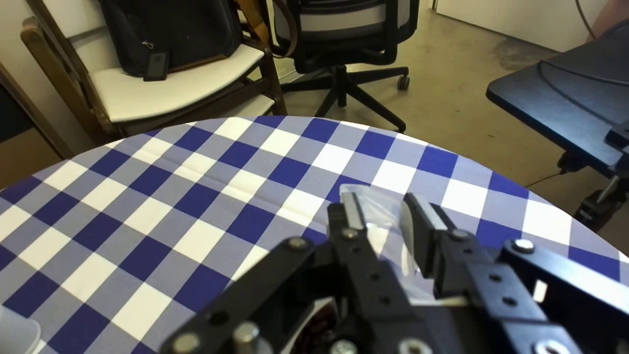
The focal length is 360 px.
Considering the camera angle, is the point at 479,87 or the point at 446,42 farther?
the point at 446,42

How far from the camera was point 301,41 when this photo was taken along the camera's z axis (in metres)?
1.236

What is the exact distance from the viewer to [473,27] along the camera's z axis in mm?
2201

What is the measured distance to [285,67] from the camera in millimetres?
1795

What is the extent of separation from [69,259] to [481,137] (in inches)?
60.04

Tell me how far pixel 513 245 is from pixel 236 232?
327 mm

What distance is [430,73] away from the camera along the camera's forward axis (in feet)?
6.300

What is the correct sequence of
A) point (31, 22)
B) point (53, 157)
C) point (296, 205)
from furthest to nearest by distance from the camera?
point (53, 157)
point (31, 22)
point (296, 205)

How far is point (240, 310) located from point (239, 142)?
17.22 inches

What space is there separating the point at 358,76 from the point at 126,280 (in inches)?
56.78

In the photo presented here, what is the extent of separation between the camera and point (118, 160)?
51.6cm

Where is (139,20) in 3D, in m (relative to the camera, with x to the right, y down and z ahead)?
(-0.462, -0.415, 0.955)

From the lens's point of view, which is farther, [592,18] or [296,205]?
[592,18]

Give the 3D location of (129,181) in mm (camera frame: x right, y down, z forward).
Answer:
(-247, 5, 483)

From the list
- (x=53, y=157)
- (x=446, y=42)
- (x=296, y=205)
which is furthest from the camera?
(x=446, y=42)

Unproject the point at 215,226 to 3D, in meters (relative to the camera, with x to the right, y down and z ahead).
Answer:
(-0.113, 0.057, 0.415)

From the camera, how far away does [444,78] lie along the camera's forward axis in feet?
6.137

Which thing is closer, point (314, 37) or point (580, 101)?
point (580, 101)

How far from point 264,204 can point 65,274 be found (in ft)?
0.748

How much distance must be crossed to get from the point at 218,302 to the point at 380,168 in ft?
1.223

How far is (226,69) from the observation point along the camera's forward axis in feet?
3.133

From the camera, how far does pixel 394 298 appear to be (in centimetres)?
9.0

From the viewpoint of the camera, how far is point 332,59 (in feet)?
4.394
